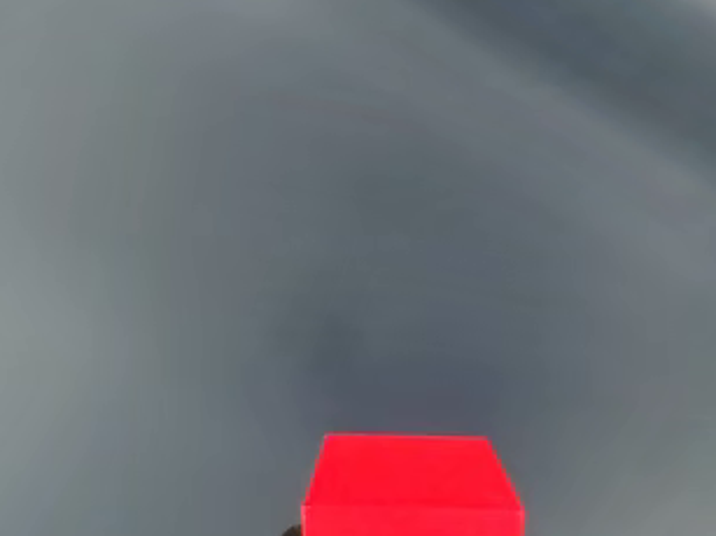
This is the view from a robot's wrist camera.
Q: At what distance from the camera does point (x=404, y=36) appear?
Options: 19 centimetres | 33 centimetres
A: 19 centimetres
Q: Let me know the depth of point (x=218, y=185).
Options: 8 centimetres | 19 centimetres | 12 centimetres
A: 19 centimetres
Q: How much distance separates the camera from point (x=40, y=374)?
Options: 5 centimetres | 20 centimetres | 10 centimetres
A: 20 centimetres
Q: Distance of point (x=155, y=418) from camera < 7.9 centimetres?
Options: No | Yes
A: No
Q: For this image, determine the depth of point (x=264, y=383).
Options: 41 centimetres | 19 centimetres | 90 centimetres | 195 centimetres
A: 19 centimetres
